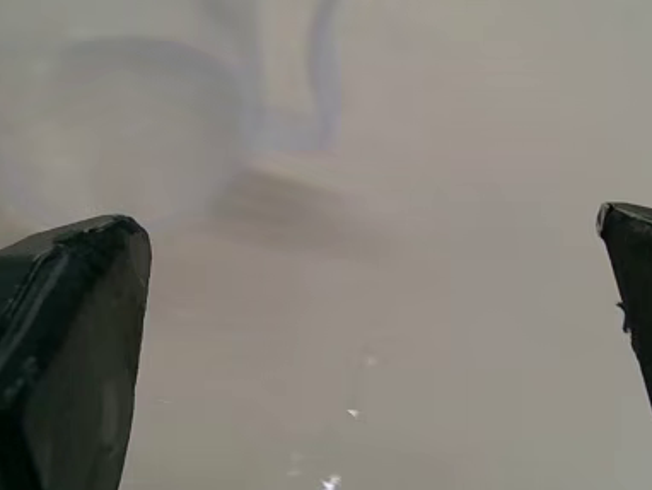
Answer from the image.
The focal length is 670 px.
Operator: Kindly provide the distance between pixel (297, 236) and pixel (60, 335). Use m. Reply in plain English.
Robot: As the crow flies, pixel (297, 236) to pixel (60, 335) is 0.121 m.
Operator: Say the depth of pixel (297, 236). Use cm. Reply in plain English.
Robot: In camera coordinates, pixel (297, 236) has a depth of 18.5 cm.
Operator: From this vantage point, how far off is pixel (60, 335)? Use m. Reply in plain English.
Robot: In camera coordinates, pixel (60, 335) has a depth of 0.066 m.
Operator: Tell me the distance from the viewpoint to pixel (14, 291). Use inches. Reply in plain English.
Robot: Along the camera's viewing axis, pixel (14, 291) is 2.7 in out.
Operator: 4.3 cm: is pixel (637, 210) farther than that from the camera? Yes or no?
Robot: Yes.
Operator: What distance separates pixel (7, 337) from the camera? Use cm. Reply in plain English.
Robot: The estimated depth of pixel (7, 337) from the camera is 6.3 cm.
